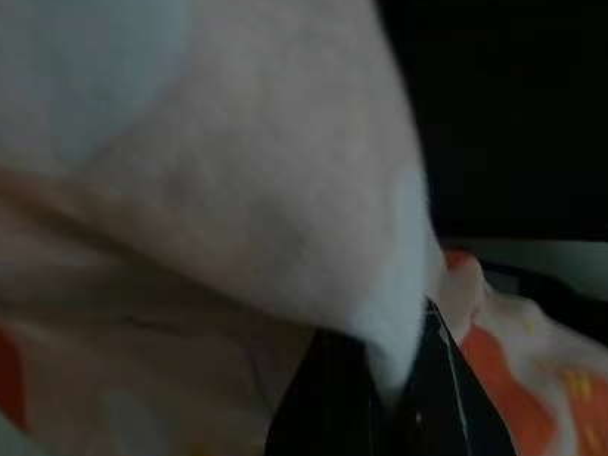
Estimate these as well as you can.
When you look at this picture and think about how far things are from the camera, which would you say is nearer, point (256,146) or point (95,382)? point (256,146)
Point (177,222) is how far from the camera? about 2.7 inches
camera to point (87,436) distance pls about 5.3 inches
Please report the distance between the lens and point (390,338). about 3.0 inches
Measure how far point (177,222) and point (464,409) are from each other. about 1.6 inches
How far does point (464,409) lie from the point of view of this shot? about 2.9 inches
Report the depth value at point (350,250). about 2.7 inches
